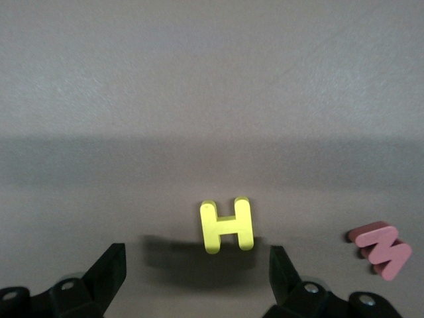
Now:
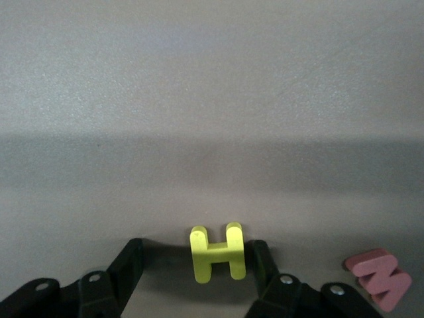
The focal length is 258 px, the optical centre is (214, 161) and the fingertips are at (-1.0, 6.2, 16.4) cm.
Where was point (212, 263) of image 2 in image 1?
[222, 234]
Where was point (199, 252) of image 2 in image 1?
[209, 223]
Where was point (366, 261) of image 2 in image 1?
[367, 232]
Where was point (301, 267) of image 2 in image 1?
[307, 240]
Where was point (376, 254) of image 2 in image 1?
[378, 226]
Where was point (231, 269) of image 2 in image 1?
[239, 241]
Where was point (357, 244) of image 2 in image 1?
[359, 216]
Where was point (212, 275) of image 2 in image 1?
[221, 247]
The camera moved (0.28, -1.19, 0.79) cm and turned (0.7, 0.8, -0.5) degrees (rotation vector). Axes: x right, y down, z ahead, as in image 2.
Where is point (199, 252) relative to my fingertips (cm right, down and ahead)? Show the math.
Same point in image 1: (209, 223)
Lens distortion: small
With the camera's turn undone = (209, 223) rotated by (-0.7, -0.8, 0.5) degrees = (205, 226)
Shift in y = 226 - 252 = -26 px
Pixels from centre = 226 - 161 = 65 px
Depth = (focal length * move down - pixels from centre * move ahead) / shift = (258 * (-1.19) - 65 * 0.79) / (-26) = (-307.02 - 51.35) / (-26) = -358.37 / (-26) = 13.8 cm
Right of the camera = (x - centre x) * depth / focal length = (199 - 214) * 13.8 / 258 = -0.8 cm
Down from the camera = (y - centre y) * depth / focal length = (252 - 161) * 13.8 / 258 = 4.9 cm
From the fingertips = (right, down, depth) - fingertips = (-0.8, 4.9, 13.8) - (-1.0, 6.2, 16.4) = (0.2, -1.3, -2.6) cm
Between the fingers? maybe
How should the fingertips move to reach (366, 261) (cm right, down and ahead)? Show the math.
Same point in image 1: (367, 232)
Lens distortion: small
With the camera's turn undone = (367, 232) rotated by (-0.7, -0.8, 0.5) degrees = (362, 236)
Shift in y = 236 - 261 = -25 px
Pixels from centre = 236 - 161 = 75 px
Depth = (focal length * move down - pixels from centre * move ahead) / shift = (258 * (-1.19) - 75 * 0.79) / (-25) = (-307.02 - 59.25) / (-25) = -366.27 / (-25) = 14.7 cm
Right of the camera = (x - centre x) * depth / focal length = (366 - 214) * 14.7 / 258 = 8.7 cm
Down from the camera = (y - centre y) * depth / focal length = (261 - 161) * 14.7 / 258 = 5.7 cm
From the fingertips = (right, down, depth) - fingertips = (8.7, 5.7, 14.7) - (-1.0, 6.2, 16.4) = (9.7, -0.5, -1.7) cm
Between the fingers? no
